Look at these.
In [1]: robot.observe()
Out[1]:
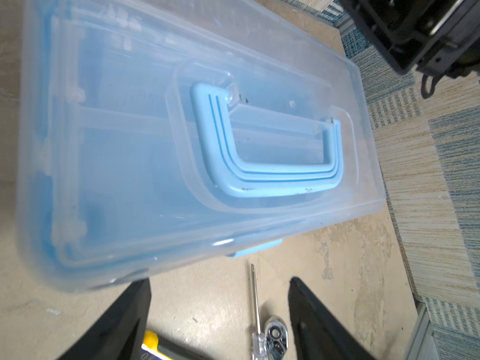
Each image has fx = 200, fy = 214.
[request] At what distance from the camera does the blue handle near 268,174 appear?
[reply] About 11 centimetres.
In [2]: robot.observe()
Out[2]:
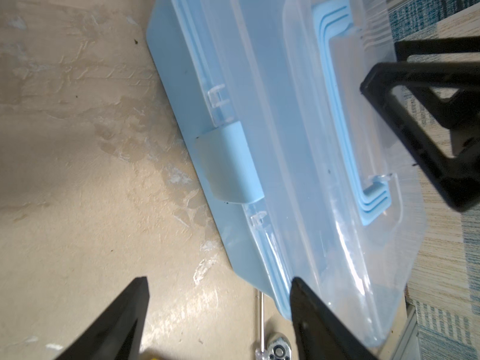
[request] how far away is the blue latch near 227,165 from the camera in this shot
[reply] I'd estimate 12 centimetres.
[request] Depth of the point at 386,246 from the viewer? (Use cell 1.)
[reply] Roughly 51 centimetres from the viewpoint.
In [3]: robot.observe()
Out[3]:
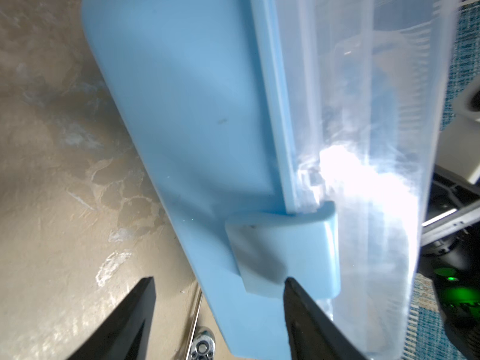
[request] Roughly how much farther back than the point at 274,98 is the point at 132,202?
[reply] Roughly 8 centimetres.
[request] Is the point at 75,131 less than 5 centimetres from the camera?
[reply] no
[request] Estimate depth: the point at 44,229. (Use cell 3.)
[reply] It's 11 centimetres away.
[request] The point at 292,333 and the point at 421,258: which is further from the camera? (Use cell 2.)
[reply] The point at 421,258 sits farther back.
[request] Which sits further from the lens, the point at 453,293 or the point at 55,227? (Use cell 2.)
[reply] The point at 453,293 is deeper.
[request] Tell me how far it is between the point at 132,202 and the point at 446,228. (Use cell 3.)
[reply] It's about 22 centimetres.
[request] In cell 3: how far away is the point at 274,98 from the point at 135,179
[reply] About 13 centimetres apart.
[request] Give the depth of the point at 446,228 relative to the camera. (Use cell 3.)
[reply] Approximately 15 centimetres.
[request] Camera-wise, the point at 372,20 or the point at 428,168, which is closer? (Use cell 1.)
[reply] The point at 372,20, by the look of it.
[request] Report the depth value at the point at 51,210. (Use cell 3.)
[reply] It's roughly 11 centimetres from the lens.
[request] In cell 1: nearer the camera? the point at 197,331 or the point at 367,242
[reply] The point at 197,331 is in front.
